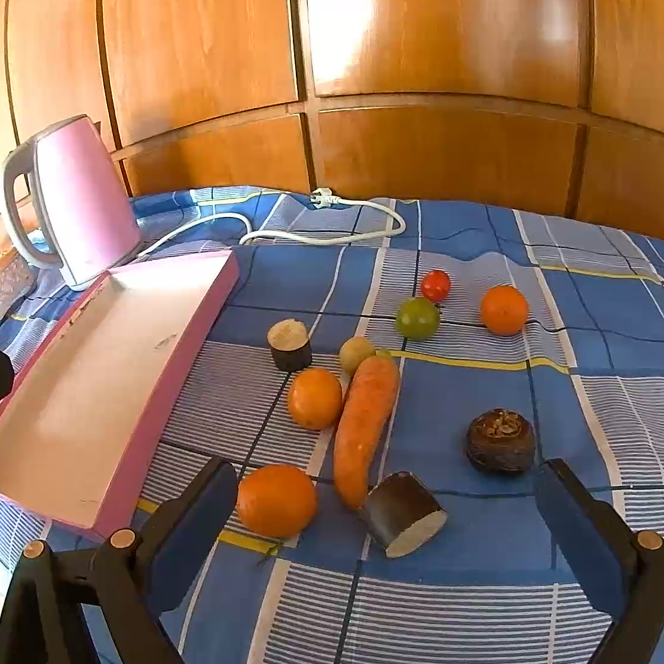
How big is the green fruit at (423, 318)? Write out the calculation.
True size ≈ 3.2 cm
Edges: (396, 318), (439, 318)
Size in the image = 439 - 396 = 43 px
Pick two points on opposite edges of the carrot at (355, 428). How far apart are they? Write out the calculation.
True size ≈ 2.4 cm
Edges: (339, 423), (380, 436)
Size in the image = sqrt((380 - 339)^2 + (436 - 423)^2) = 43 px
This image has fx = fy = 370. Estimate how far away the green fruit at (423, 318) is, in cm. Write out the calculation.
Depth = focal length * true size / size in the image = 370 * 3.2 / 43 = 27.5 cm
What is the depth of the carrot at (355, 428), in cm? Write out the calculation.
Depth = focal length * true size / size in the image = 370 * 2.4 / 43 = 20.7 cm
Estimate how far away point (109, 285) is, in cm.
35.2
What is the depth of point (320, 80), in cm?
40.1
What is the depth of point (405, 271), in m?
0.350
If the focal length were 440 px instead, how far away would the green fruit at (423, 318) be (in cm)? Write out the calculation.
Depth = focal length * true size / size in the image = 440 * 3.2 / 43 = 32.7 cm
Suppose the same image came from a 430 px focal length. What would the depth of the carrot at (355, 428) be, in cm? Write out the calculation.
Depth = focal length * true size / size in the image = 430 * 2.4 / 43 = 24.0 cm
